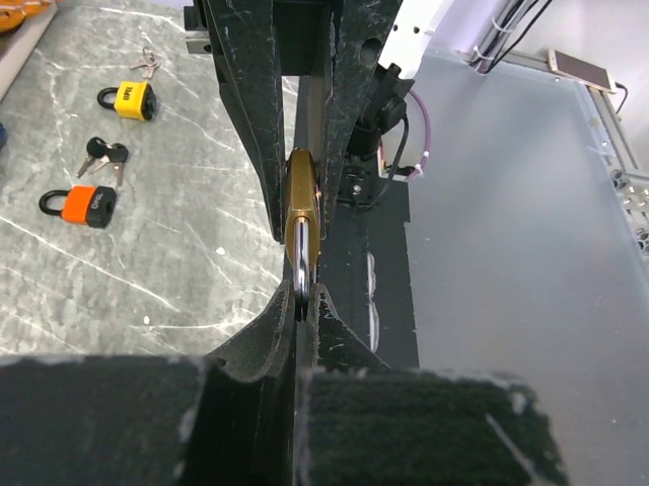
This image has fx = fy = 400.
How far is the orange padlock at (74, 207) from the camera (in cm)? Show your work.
True size ≈ 7.6 cm
Opposite edges: (40, 207), (114, 207)
Size in pixels = 114 - 40 = 74 px
Distance from the camera = focal length * true size / size in pixels = 400 * 7.6 / 74 = 41.1 cm
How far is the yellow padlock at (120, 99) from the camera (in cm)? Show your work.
True size ≈ 7.5 cm
Opposite edges: (97, 98), (156, 101)
Size in pixels = sqrt((156 - 97)^2 + (101 - 98)^2) = 59 px
Distance from the camera = focal length * true size / size in pixels = 400 * 7.5 / 59 = 50.8 cm
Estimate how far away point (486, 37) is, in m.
0.699
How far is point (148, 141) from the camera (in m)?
0.501
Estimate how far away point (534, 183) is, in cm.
61.7
